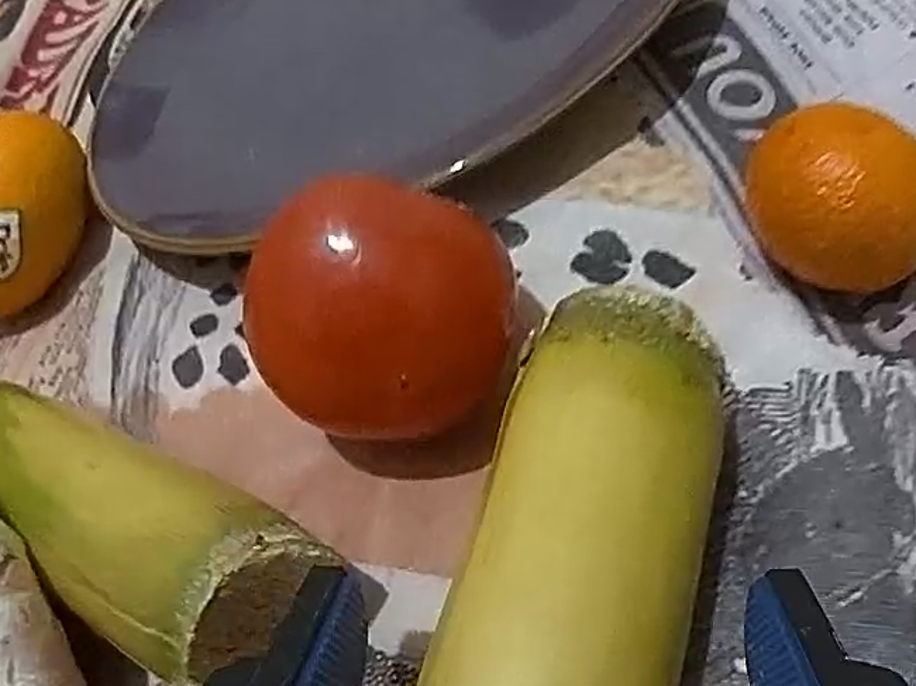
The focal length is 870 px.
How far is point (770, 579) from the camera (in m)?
0.107
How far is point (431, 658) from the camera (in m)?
0.116
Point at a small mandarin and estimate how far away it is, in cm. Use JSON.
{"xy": [843, 195], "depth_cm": 14.3}
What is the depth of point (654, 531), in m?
0.117
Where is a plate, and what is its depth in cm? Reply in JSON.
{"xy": [293, 37], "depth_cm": 24.7}
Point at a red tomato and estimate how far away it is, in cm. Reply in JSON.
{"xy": [376, 306], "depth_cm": 13.5}
